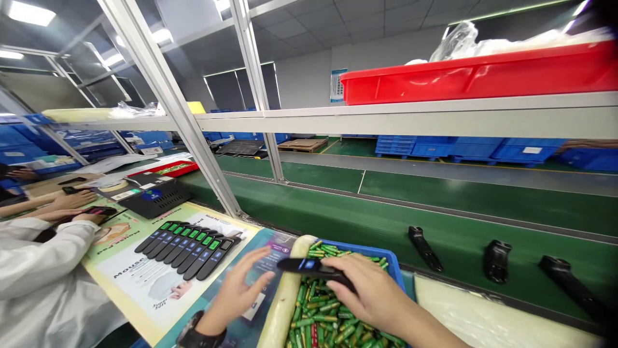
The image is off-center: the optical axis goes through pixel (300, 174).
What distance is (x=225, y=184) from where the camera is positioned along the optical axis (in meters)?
0.53

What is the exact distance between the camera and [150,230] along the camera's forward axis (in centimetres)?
60.9

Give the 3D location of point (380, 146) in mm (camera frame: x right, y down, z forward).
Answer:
(1521, -693, 2850)

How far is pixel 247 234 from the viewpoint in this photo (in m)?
0.55

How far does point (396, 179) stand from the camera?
3.135ft

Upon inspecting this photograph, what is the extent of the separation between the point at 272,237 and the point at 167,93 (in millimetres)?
596

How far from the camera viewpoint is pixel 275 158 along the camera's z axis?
77.8cm

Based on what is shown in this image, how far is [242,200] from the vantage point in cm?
74.6

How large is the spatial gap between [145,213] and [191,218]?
0.629 feet

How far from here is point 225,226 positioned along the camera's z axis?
590 millimetres

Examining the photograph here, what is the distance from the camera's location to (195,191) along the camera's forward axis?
0.86m

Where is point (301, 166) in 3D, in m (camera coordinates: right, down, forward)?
(0.014, -0.074, 1.144)

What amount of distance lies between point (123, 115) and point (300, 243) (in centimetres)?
119.0

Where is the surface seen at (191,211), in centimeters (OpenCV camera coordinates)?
(-50.4, 22.8, 69.6)

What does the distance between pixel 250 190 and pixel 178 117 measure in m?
0.57

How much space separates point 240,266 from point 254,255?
0.03 meters

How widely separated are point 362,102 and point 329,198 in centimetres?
55.0

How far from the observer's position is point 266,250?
33.7cm
